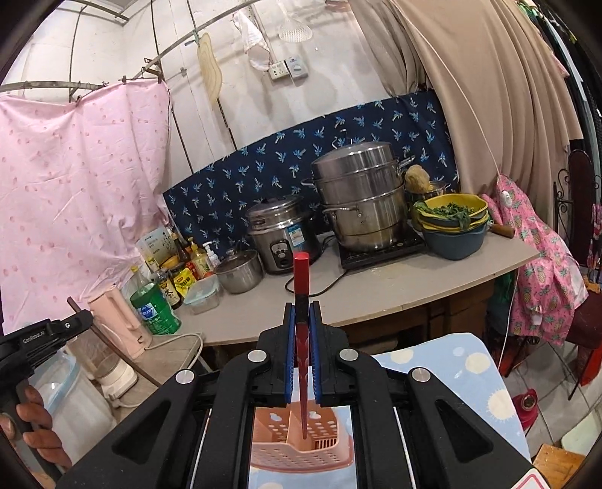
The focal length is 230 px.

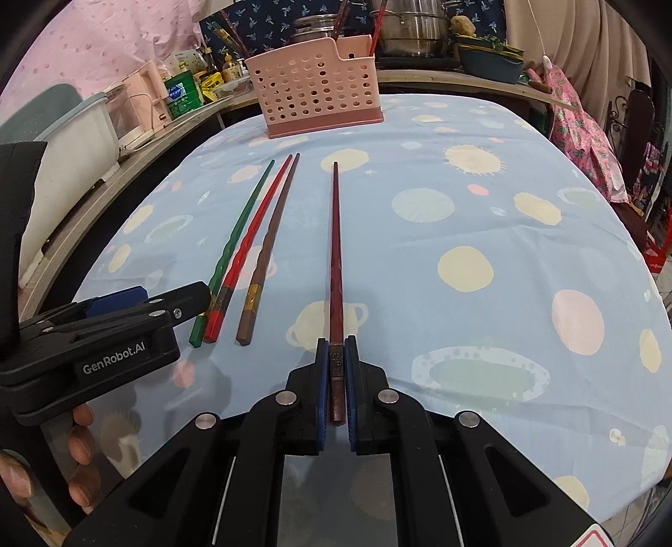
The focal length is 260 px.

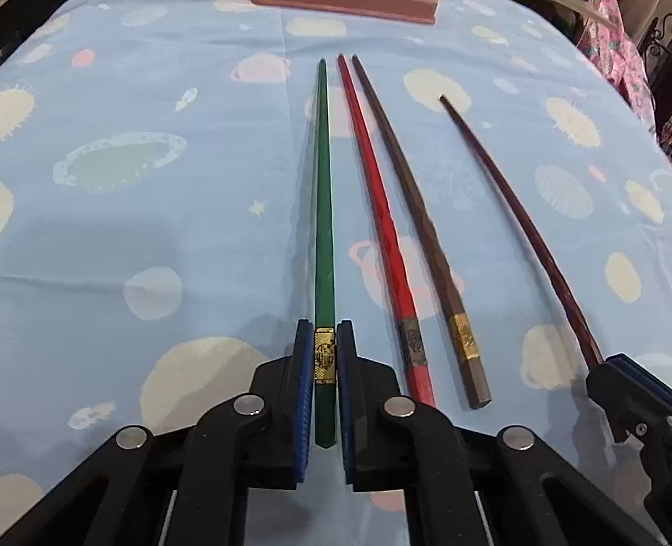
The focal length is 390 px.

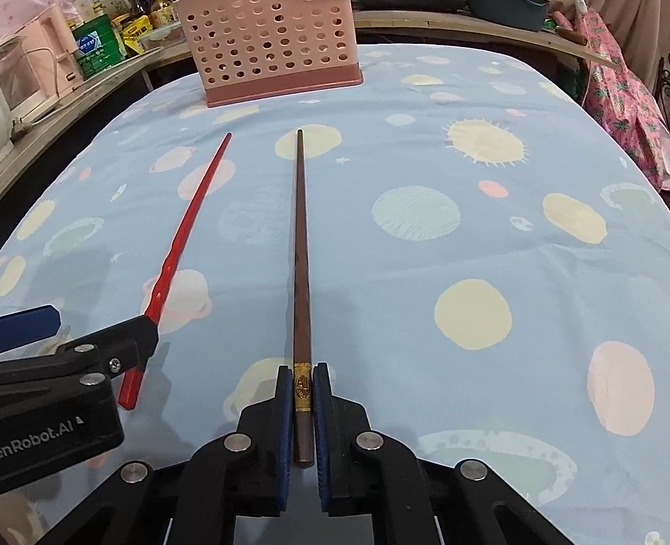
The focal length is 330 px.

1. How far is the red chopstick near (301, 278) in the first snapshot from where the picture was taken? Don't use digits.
ten centimetres
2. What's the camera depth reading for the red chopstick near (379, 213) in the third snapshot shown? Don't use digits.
eighteen centimetres
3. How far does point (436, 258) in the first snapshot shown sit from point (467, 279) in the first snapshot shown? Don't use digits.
fifteen centimetres
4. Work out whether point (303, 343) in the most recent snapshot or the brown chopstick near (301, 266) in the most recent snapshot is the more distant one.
the brown chopstick near (301, 266) in the most recent snapshot
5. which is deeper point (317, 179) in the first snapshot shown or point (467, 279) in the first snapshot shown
point (317, 179) in the first snapshot shown
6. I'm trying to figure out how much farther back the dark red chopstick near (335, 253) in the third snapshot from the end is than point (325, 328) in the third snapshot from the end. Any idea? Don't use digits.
three centimetres
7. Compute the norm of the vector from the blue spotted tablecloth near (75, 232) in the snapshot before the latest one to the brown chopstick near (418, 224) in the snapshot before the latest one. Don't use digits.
sixteen centimetres
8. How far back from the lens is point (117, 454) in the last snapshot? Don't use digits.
eleven centimetres
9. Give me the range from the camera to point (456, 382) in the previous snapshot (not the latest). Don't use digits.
fifteen centimetres
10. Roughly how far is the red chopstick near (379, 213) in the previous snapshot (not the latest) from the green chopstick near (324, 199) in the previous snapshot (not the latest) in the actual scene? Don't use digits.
three centimetres
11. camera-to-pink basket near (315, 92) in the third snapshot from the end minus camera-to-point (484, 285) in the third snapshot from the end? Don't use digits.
seventeen centimetres
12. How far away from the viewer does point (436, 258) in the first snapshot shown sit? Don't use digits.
sixty-three centimetres
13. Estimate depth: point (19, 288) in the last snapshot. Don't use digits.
nineteen centimetres
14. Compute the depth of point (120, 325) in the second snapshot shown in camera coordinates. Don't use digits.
seven centimetres
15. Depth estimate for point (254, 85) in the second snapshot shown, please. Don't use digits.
thirty centimetres
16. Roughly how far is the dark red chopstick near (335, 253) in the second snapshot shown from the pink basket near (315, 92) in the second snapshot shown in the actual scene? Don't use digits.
twenty-nine centimetres
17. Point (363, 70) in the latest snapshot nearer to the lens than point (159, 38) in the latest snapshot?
yep
